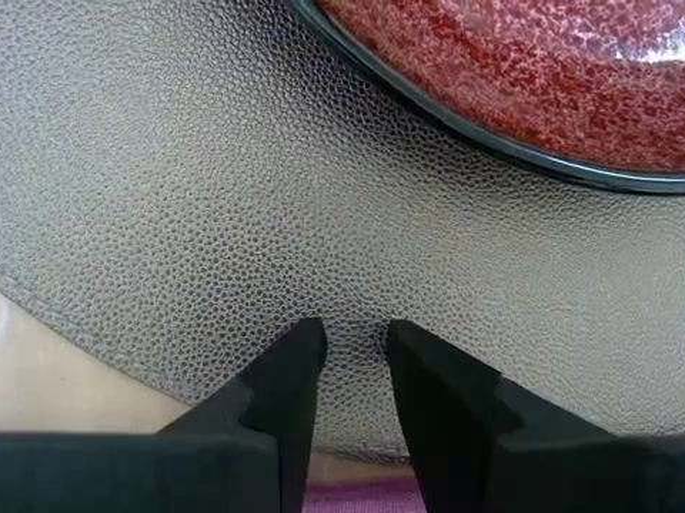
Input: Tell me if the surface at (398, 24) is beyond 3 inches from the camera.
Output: yes
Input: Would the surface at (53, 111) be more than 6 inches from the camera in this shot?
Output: no
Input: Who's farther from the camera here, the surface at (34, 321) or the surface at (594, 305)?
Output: the surface at (594, 305)
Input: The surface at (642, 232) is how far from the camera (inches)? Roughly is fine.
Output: roughly 5 inches
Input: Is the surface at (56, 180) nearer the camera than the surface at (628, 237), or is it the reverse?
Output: the surface at (56, 180)
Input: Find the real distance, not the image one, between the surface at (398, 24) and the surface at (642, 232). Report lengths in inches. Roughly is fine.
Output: roughly 3 inches
